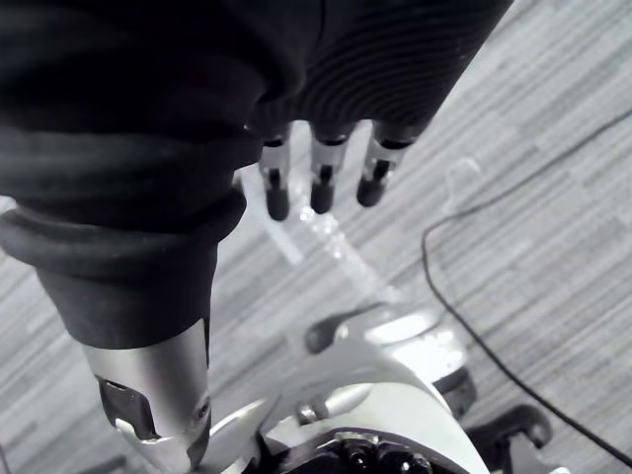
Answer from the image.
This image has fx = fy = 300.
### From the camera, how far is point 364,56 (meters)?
0.063

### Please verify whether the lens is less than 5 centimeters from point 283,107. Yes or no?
No.

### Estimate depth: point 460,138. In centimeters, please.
58.6

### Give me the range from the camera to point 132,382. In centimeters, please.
6.6

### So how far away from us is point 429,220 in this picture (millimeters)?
579

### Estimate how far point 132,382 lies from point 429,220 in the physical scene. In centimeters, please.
58.6

